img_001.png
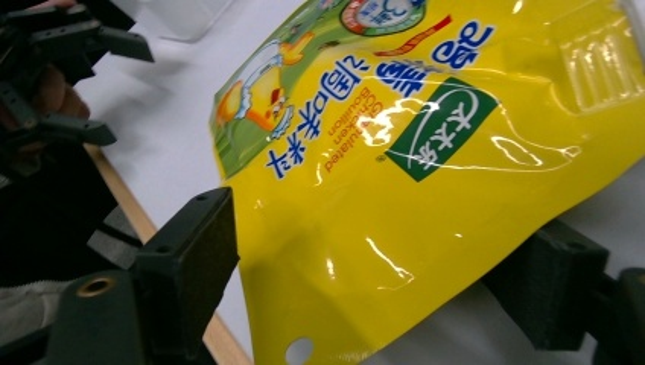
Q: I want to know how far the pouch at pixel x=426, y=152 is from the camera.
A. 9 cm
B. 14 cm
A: A.
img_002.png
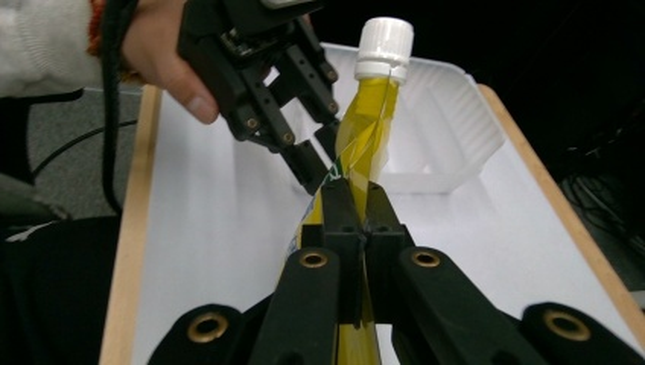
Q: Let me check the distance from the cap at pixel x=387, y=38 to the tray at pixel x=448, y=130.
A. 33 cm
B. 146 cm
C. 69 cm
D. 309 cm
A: A.
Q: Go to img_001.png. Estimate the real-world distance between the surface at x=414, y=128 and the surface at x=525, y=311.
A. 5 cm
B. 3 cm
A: A.
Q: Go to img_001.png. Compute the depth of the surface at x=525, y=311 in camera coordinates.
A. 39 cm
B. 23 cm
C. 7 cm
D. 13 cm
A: C.
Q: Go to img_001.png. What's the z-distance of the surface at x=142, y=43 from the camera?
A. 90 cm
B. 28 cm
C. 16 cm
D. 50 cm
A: B.
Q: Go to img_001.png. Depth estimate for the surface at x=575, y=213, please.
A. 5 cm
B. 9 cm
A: B.
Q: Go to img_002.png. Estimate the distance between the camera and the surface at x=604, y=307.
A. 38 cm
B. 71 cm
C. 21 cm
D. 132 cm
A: A.
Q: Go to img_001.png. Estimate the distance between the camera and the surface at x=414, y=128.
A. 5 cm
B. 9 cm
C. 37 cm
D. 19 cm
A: B.
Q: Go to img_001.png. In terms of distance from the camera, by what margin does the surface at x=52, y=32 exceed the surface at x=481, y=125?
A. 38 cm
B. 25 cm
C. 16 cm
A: C.
